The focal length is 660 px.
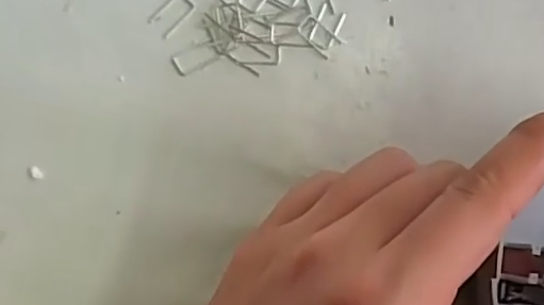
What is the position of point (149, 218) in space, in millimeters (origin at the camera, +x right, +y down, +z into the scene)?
(-41, 23, 242)

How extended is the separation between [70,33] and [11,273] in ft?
0.28

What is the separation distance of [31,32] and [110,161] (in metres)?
0.05

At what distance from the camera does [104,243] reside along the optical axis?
0.793 feet

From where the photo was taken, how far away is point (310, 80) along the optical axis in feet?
0.80

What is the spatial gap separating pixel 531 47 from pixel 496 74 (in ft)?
0.06

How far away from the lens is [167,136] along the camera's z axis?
24.7 centimetres

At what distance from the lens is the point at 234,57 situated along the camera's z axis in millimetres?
247

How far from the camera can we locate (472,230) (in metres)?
0.17

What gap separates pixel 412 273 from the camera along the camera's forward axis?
0.17 m

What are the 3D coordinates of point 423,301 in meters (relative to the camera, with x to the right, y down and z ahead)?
(0.039, 0.039, 0.166)

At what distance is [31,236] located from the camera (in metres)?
0.24

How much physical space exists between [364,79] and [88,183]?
0.10m

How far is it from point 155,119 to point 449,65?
0.11m

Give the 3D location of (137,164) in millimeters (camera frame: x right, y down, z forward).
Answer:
(-46, 5, 246)

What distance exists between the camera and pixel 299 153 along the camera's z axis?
241 millimetres

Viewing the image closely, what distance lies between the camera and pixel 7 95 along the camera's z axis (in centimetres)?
25.3

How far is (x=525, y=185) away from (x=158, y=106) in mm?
133
